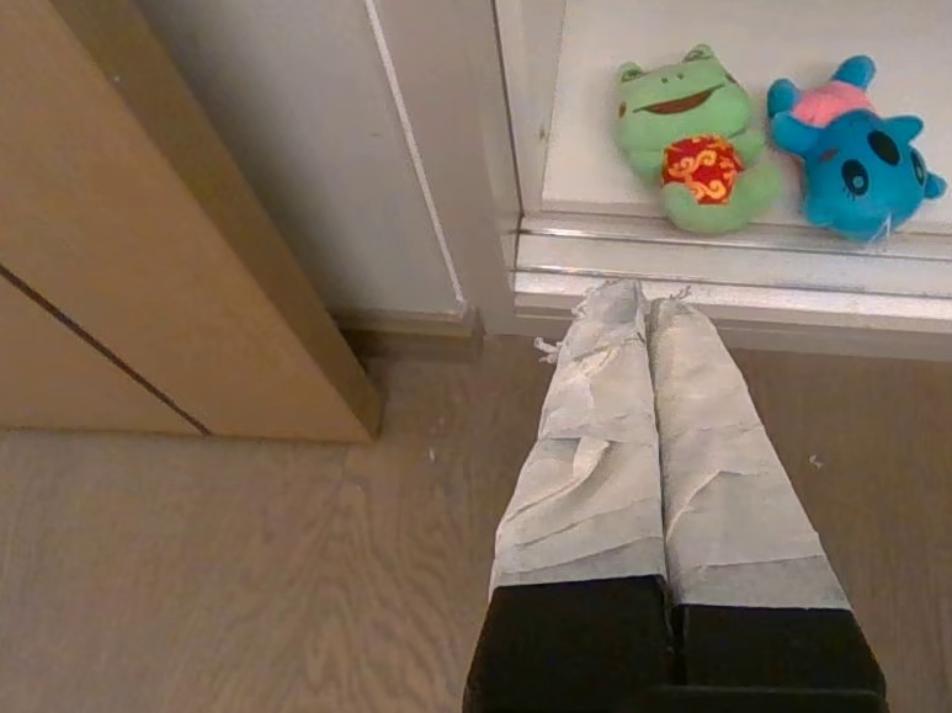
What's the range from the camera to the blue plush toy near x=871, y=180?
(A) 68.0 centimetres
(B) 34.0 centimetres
(A) 68.0 centimetres
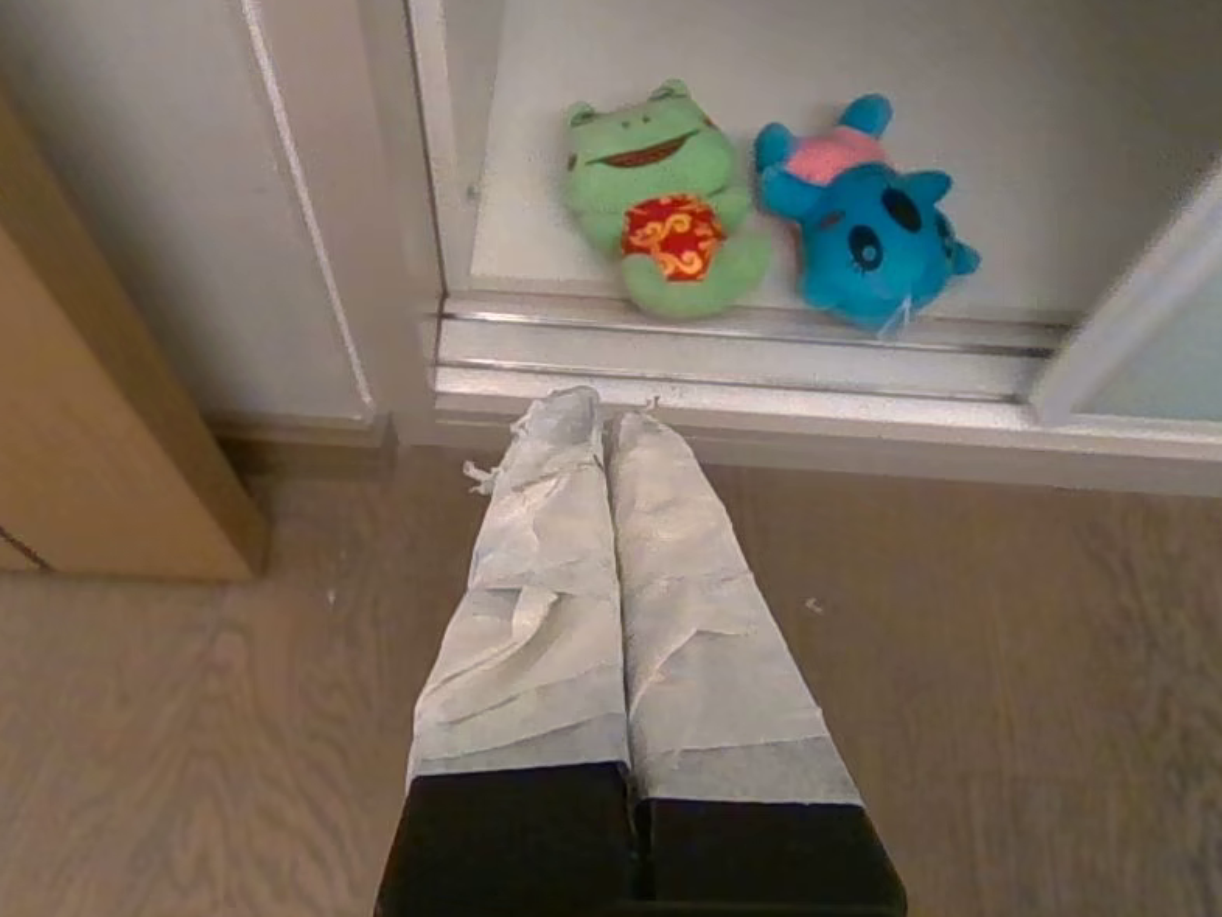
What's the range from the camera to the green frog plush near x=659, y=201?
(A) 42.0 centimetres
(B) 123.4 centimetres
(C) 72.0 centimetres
(C) 72.0 centimetres
